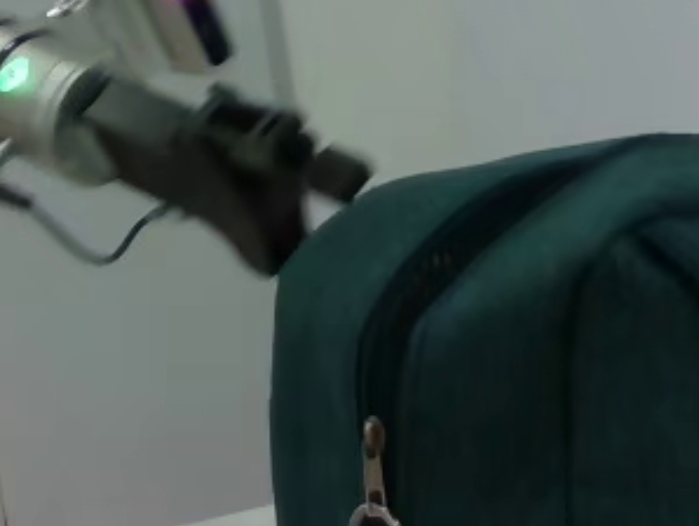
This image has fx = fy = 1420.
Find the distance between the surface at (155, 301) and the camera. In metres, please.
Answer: Roughly 1.543m
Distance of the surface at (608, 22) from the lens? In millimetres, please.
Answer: Roughly 927mm
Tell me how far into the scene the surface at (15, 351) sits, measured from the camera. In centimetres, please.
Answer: Roughly 152.3cm
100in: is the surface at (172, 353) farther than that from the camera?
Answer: No
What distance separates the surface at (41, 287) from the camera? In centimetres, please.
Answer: Roughly 152.0cm
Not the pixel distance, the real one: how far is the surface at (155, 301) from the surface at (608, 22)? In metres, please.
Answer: Roughly 0.750m
